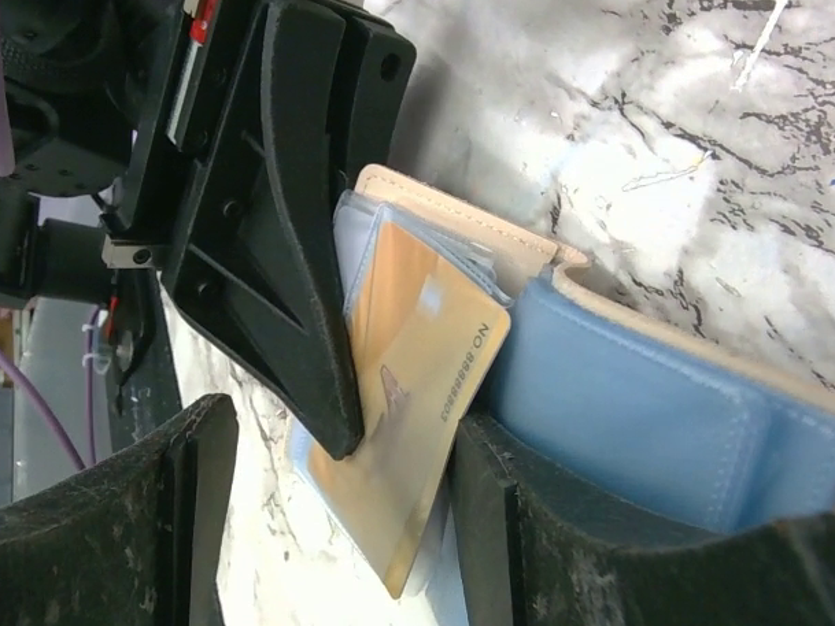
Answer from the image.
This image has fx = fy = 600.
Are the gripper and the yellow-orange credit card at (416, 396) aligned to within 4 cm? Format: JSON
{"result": true}
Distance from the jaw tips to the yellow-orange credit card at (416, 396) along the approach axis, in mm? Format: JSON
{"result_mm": 5}
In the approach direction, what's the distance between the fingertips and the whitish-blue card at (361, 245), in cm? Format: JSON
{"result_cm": 4.6}
